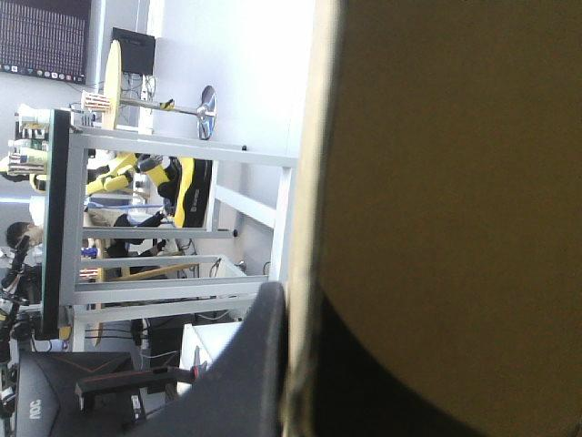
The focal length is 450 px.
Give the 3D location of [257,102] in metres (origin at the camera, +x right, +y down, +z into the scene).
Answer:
(-0.184, -0.583, 2.796)

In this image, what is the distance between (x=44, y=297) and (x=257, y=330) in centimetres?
184.9

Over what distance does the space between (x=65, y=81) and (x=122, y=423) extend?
201.53 inches

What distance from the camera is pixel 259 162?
1.96 m

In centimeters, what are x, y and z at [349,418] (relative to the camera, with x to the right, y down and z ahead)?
(0.8, 3.0, 6.1)

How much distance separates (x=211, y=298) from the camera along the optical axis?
2244 mm

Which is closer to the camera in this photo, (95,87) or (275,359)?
(275,359)

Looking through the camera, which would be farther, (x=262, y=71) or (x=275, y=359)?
(x=262, y=71)

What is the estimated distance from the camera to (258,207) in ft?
8.44

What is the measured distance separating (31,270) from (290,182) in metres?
1.27

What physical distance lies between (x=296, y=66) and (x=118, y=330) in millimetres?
1744

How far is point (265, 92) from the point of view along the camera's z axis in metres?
2.70

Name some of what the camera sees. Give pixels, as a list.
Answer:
- board (454, 182)

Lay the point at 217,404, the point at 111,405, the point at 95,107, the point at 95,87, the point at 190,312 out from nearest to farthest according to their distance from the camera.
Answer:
the point at 217,404 → the point at 111,405 → the point at 190,312 → the point at 95,107 → the point at 95,87

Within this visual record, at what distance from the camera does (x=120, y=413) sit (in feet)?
4.83

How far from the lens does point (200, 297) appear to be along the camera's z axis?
2.22 meters

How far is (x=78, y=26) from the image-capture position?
5.47m

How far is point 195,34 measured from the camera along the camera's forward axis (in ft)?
13.28
